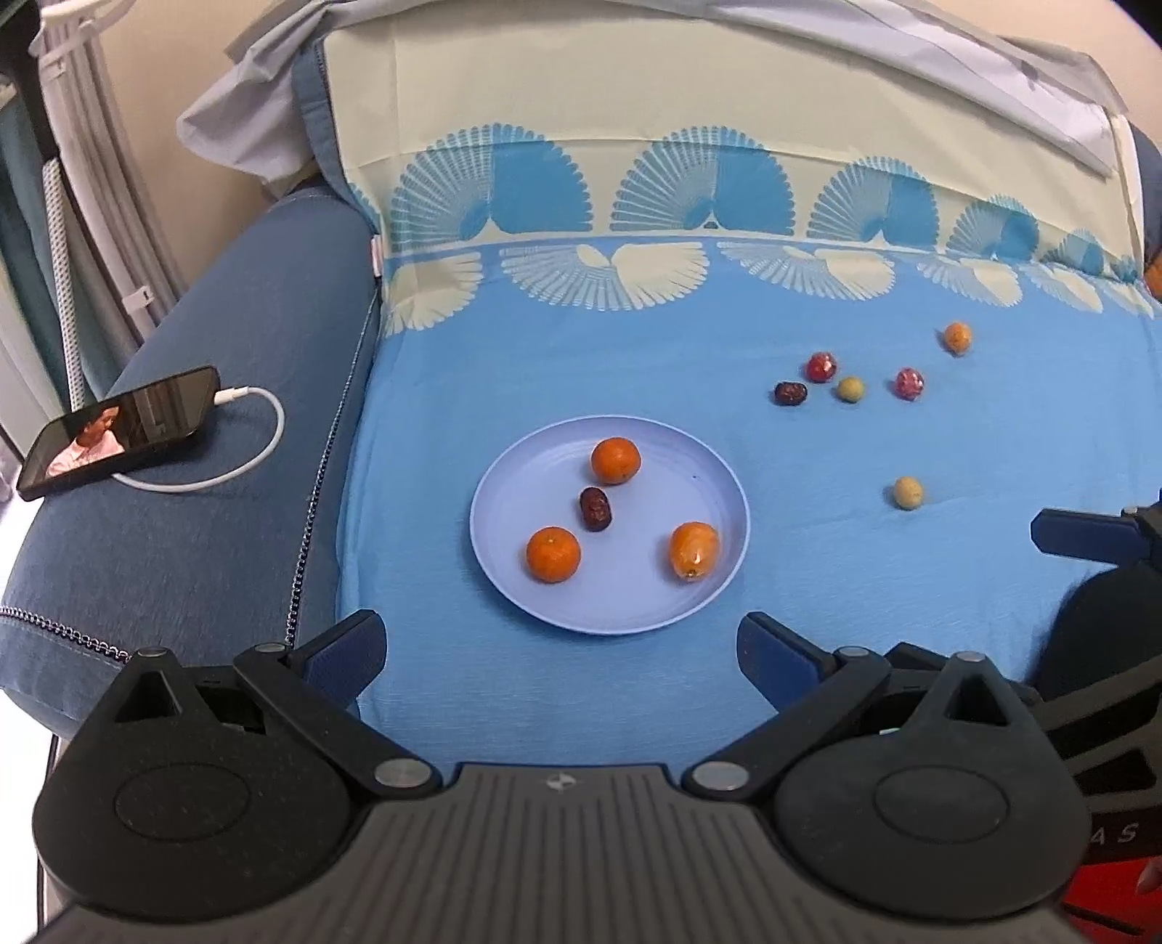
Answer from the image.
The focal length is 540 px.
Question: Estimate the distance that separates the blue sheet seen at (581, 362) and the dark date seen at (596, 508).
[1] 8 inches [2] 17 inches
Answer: 1

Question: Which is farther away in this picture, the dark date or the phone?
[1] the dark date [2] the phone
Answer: 1

